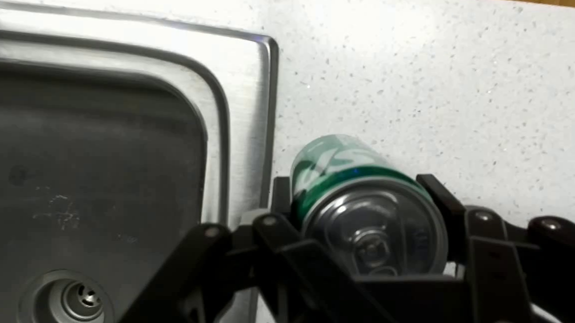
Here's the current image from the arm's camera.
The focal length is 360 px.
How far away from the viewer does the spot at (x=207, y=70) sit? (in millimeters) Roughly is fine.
263 millimeters
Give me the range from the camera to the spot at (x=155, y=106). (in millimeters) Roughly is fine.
390 millimeters
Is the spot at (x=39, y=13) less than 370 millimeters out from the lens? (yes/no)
Yes
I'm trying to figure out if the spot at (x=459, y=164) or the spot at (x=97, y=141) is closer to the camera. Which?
The spot at (x=459, y=164)
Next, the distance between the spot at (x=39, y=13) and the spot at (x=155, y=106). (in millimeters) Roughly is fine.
145 millimeters
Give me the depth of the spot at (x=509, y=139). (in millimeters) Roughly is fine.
271 millimeters
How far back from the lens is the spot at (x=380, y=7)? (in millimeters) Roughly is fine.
257 millimeters
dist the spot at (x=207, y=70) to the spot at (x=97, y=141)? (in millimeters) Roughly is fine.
208 millimeters
